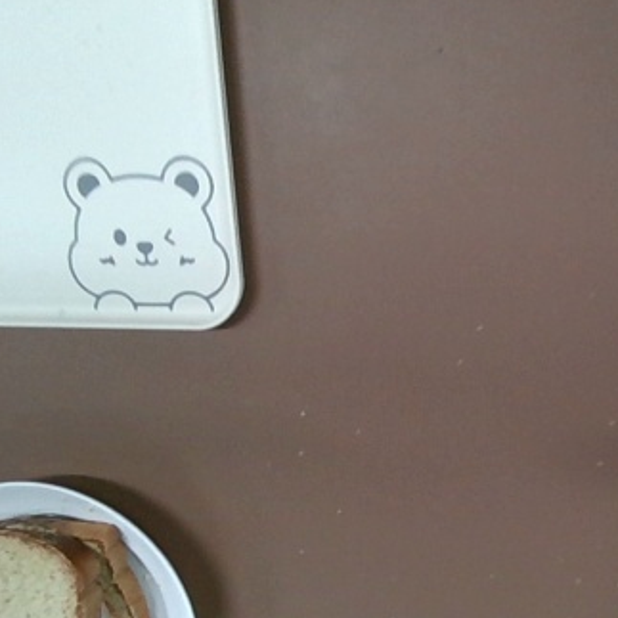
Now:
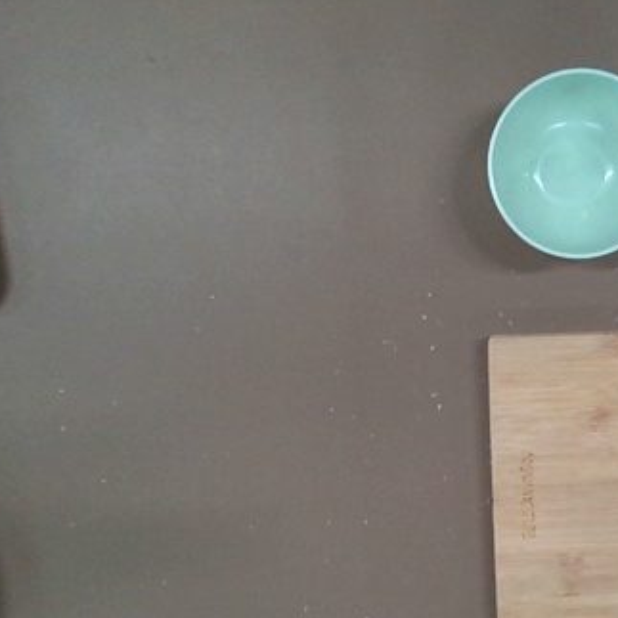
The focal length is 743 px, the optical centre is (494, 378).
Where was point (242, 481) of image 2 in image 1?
[488, 527]
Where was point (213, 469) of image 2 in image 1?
[458, 512]
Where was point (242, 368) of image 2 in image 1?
[504, 408]
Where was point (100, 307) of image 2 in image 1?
[354, 328]
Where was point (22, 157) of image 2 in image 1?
[283, 156]
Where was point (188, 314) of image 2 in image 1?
[450, 344]
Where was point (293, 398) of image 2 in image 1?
[558, 447]
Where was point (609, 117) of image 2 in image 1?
out of view
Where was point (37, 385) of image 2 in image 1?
[278, 405]
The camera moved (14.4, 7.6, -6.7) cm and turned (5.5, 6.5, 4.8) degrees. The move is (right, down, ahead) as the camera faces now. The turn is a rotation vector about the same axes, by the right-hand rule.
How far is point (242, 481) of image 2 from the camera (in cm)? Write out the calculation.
Match in image 1: (488, 527)
Lens distortion: small
Corrected for the turn = (488, 527) rotated by (-5.5, -6.5, -4.8) degrees = (418, 608)
Parallax in x = 418 - 242 = 176 px
Pixels from centre = 418 - 494 = -76 px
Depth = (focal length · move right - pixels from centre · move ahead) / parallax = (743 · 14.4 - (-76) · (-6.7)) / 176 = (10699.2 - 509.2) / 176 = 10190 / 176 = 57.9 cm
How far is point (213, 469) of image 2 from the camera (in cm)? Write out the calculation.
Match in image 1: (458, 512)
Lens distortion: small
Corrected for the turn = (458, 512) rotated by (-5.5, -6.5, -4.8) degrees = (386, 595)
Parallax in x = 386 - 213 = 173 px
Pixels from centre = 386 - 494 = -108 px
Depth = (focal length · move right - pixels from centre · move ahead) / parallax = (743 · 14.4 - (-108) · (-6.7)) / 173 = (10699.2 - 723.6) / 173 = 9975.6 / 173 = 57.7 cm
